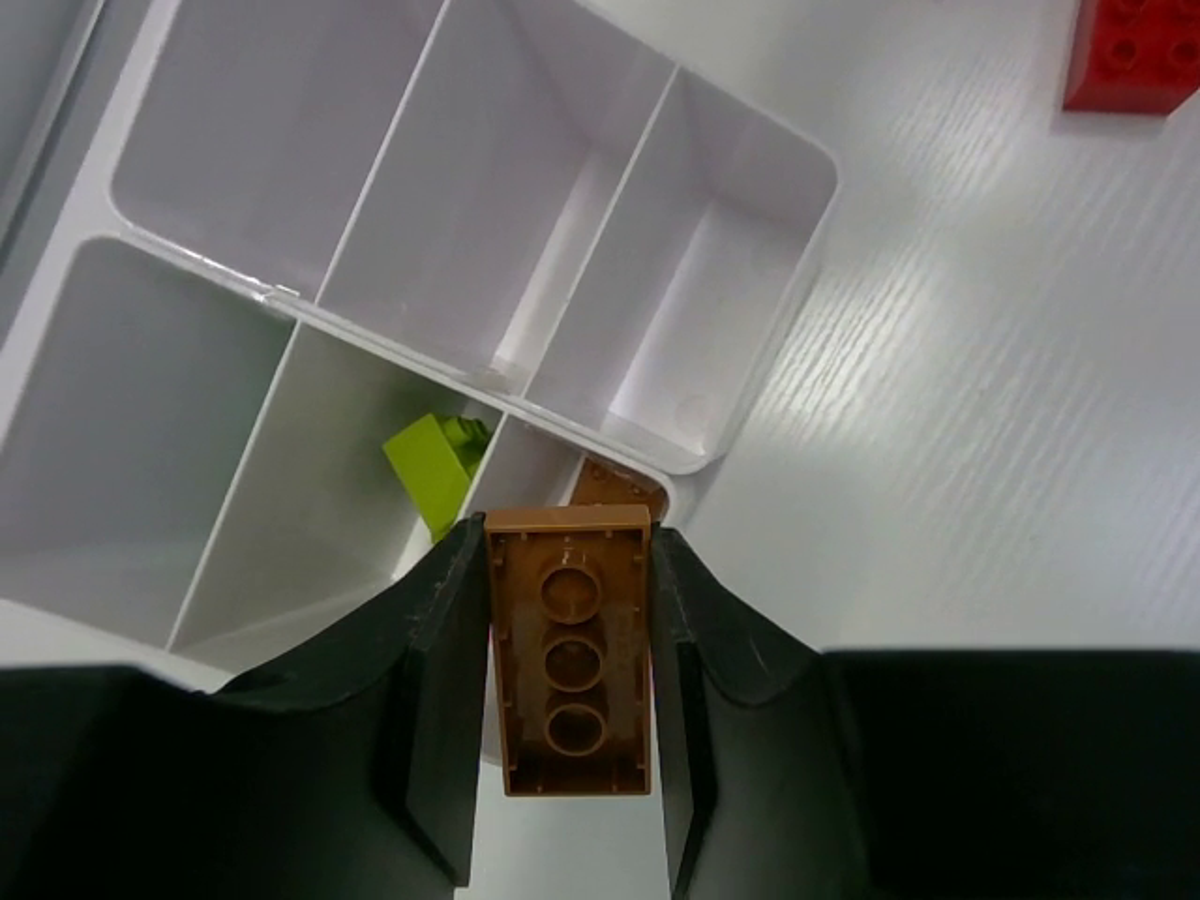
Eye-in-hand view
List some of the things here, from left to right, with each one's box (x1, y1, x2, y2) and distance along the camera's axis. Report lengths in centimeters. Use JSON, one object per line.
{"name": "white divided tray", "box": [0, 0, 836, 669], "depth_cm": 22.1}
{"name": "lime green lego brick", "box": [382, 414, 489, 540], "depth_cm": 22.0}
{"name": "red lego brick", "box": [1063, 0, 1200, 116], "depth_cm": 21.9}

